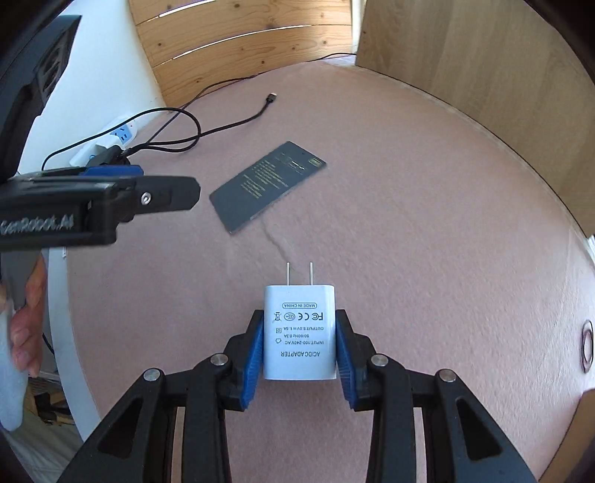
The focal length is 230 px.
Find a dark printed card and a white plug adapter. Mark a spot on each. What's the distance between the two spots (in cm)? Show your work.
Dark printed card: pixel (286, 167), depth: about 18.5 cm
White plug adapter: pixel (298, 312), depth: about 10.1 cm
Offset in the image plane: about 10.2 cm
Depth offset = 18.5 - 10.1 = 8.4 cm
Distance = sqrt(offset in the image plane^2 + depth offset^2) = sqrt(10.2^2 + 8.4^2) = 13.2 cm
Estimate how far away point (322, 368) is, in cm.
9.2
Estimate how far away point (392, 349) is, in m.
0.115
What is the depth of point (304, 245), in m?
0.149
